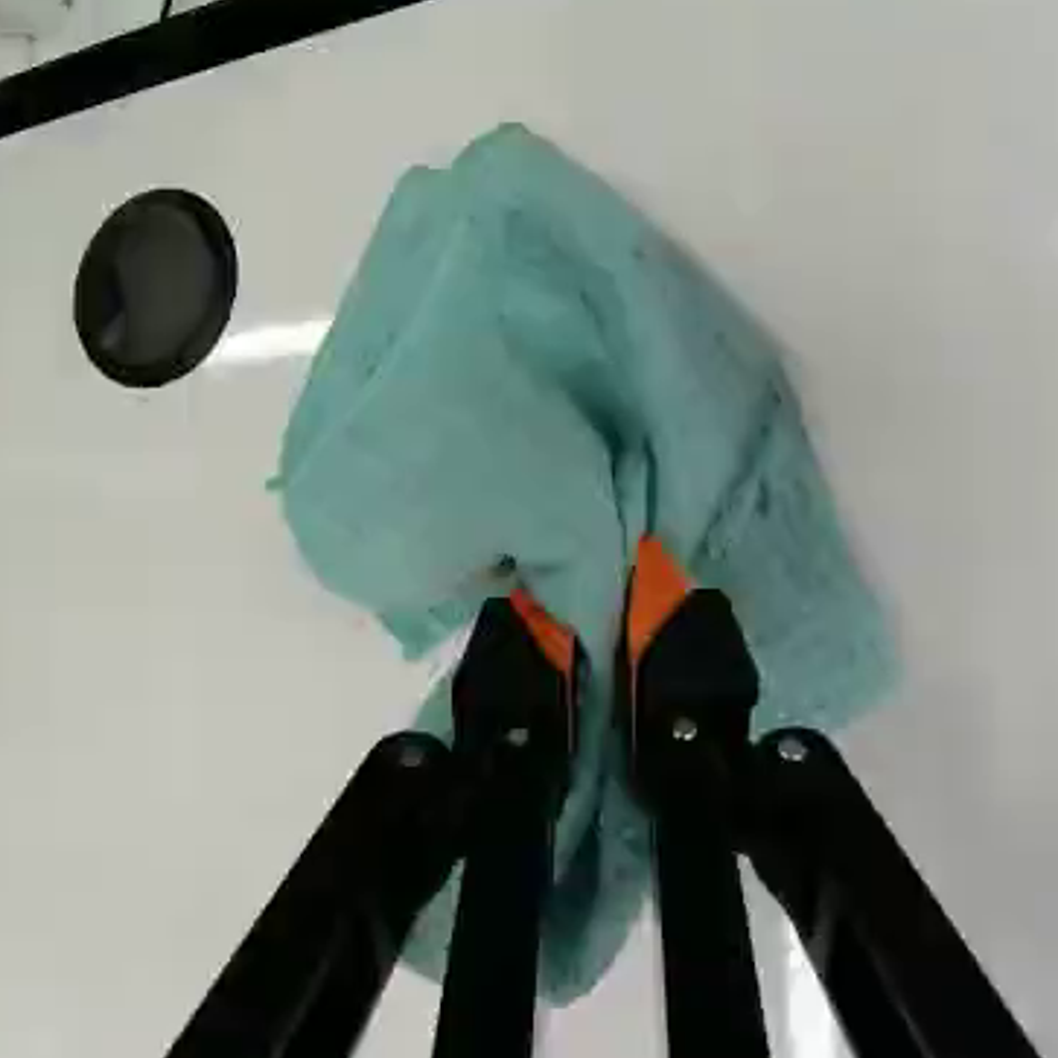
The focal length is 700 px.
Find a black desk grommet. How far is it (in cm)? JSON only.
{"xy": [155, 290], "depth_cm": 30.6}
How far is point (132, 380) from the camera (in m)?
0.306
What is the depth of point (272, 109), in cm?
29.9
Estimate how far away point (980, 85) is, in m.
0.224
